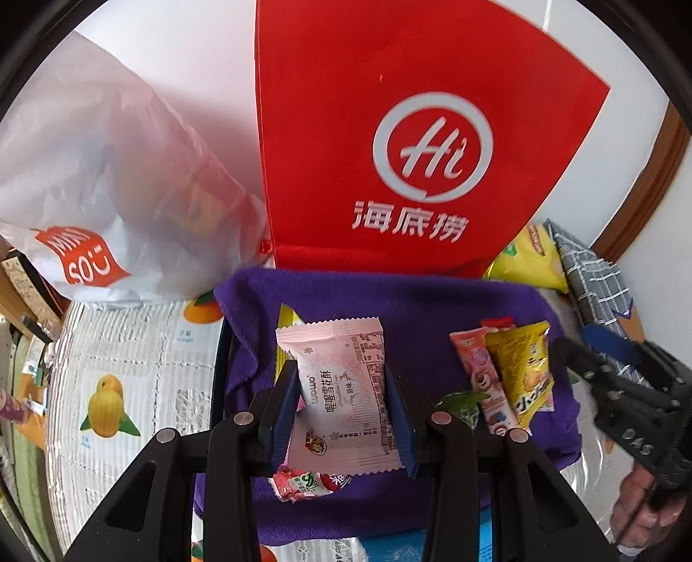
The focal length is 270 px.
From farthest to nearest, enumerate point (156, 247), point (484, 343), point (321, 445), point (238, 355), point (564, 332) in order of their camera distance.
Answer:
point (564, 332)
point (484, 343)
point (238, 355)
point (156, 247)
point (321, 445)

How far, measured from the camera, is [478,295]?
0.820 feet

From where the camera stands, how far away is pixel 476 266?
0.796 feet

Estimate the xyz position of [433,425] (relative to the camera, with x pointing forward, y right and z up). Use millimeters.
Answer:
(74, 29, -39)

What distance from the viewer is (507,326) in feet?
0.811

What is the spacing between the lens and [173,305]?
229mm

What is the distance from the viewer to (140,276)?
0.167 m

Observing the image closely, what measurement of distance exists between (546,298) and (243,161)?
0.432 m

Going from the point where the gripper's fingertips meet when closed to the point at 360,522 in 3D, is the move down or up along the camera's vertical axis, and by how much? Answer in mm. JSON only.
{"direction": "down", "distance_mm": 117}

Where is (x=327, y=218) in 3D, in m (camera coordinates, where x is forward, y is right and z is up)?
(0.197, -0.011, 0.063)

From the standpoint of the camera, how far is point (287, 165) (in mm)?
154

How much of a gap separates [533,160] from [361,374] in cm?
18.9

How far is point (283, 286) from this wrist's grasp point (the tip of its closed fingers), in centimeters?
11.8

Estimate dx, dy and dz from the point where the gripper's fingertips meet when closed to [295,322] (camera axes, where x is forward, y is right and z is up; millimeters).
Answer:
(32, -28, 21)

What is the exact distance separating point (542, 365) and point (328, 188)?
0.689 feet

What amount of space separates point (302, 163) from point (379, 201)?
0.204ft

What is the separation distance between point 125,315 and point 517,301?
0.431 metres

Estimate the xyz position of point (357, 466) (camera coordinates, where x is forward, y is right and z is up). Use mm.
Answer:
(96, 7, -70)

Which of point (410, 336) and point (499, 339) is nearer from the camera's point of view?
point (499, 339)

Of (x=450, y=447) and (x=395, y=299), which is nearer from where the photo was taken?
(x=450, y=447)

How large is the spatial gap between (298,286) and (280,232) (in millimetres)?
49

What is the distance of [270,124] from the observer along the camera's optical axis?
0.127 meters

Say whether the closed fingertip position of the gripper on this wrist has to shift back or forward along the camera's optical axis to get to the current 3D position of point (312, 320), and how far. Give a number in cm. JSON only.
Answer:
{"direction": "forward", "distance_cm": 10.6}

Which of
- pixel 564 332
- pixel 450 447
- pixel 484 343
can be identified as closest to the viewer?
pixel 450 447

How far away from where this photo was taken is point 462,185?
0.165m

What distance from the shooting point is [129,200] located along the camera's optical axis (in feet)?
0.381

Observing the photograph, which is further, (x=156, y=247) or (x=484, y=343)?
(x=484, y=343)
